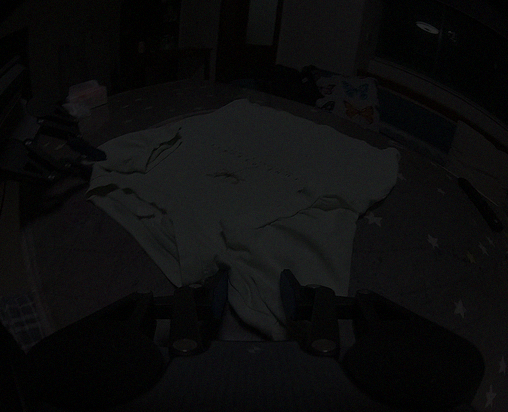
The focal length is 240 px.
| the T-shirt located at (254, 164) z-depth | 31 centimeters |
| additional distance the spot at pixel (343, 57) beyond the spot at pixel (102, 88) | 106 centimeters |
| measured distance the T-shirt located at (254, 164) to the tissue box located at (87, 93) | 58 centimeters |
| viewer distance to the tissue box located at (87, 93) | 48 centimeters |
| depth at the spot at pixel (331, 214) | 22 centimeters |
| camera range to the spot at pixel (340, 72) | 167 centimeters |
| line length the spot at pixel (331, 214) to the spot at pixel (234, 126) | 28 centimeters |
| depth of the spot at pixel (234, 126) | 41 centimeters |
